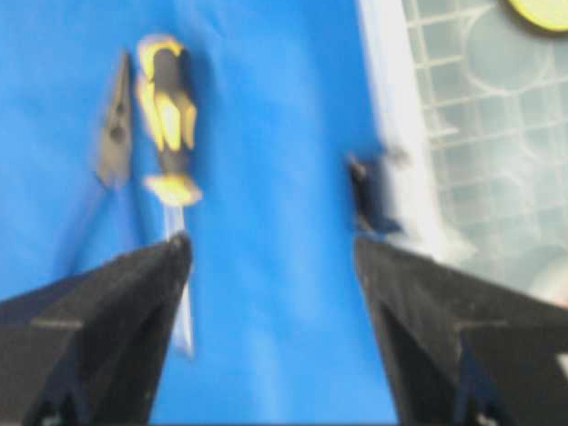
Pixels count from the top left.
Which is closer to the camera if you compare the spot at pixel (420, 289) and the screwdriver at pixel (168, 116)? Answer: The spot at pixel (420, 289).
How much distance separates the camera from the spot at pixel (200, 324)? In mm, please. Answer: 341 mm.
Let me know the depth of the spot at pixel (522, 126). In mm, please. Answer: 347 mm.
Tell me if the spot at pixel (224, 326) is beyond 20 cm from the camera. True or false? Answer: True.
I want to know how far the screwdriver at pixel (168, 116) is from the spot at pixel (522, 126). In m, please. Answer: 0.203 m.
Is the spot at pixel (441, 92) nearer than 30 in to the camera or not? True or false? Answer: True.
